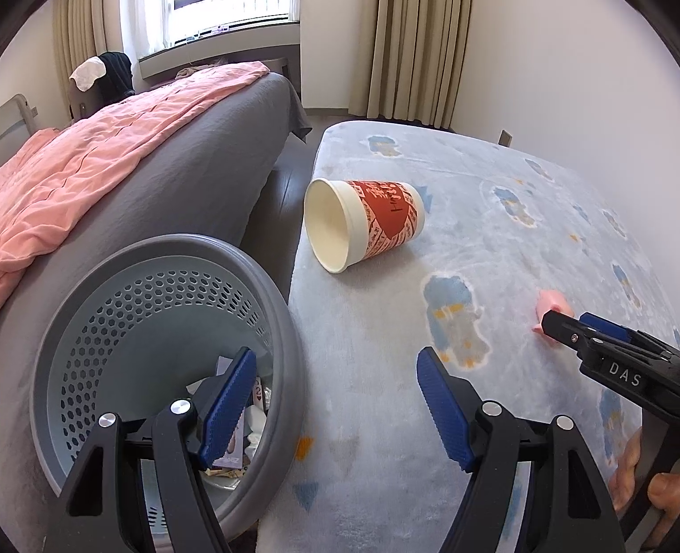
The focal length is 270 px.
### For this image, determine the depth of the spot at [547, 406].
The camera is 14.6 cm from the spot at [547, 406].

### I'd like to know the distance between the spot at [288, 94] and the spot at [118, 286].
Roughly 97.0 cm in a straight line.

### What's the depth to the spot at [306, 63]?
Approximately 144.7 cm.

